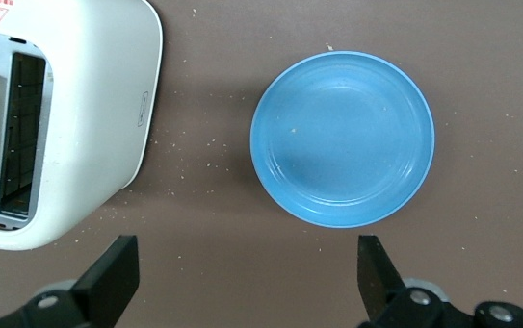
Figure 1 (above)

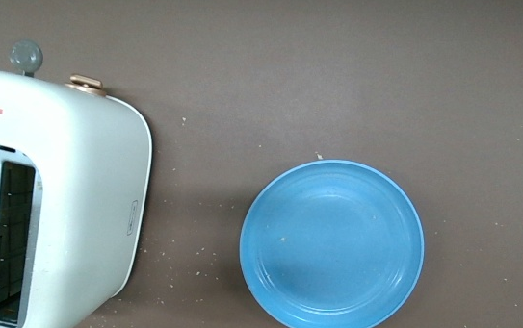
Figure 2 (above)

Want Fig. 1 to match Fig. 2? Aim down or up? up
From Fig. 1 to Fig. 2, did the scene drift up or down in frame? down
